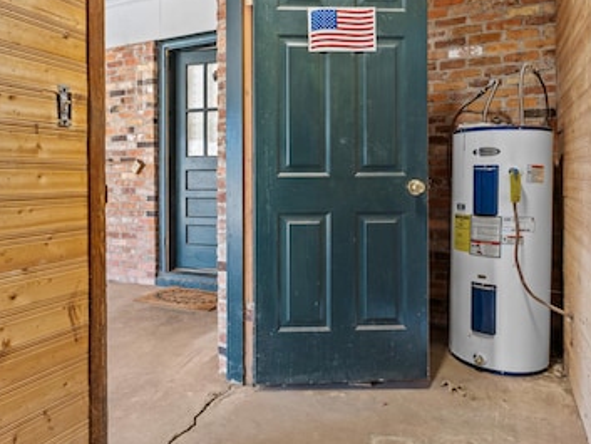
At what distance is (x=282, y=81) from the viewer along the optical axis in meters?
2.24

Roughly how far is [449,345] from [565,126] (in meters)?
1.38

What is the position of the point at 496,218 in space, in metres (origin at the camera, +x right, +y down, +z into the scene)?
(1.04, -0.02, 2.41)

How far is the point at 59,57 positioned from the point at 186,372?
71.0 inches

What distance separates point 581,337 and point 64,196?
80.5 inches

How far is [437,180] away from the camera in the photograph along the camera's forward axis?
3.10 meters

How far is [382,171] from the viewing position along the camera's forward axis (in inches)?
90.4

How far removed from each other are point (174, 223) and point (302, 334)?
2.58m

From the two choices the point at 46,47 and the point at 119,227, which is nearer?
the point at 46,47

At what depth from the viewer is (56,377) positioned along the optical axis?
130cm

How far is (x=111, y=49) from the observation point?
4539mm

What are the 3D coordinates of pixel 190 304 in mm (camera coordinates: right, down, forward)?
(-851, 657, 3859)

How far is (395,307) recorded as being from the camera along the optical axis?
235cm

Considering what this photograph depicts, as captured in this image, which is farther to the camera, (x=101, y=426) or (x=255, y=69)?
(x=255, y=69)

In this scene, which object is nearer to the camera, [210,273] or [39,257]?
[39,257]

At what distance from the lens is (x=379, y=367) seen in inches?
92.5

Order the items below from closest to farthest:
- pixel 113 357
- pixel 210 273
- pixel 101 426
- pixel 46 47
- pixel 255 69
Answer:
pixel 46 47 → pixel 101 426 → pixel 255 69 → pixel 113 357 → pixel 210 273

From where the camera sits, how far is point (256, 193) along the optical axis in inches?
89.8

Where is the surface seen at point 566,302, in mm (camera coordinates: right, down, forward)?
(1359, 399, 2338)

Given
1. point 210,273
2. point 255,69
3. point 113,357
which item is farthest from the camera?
point 210,273

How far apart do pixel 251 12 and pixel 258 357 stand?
1.69 m

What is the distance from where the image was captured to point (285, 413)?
84.1 inches

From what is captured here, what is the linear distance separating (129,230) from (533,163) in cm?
367
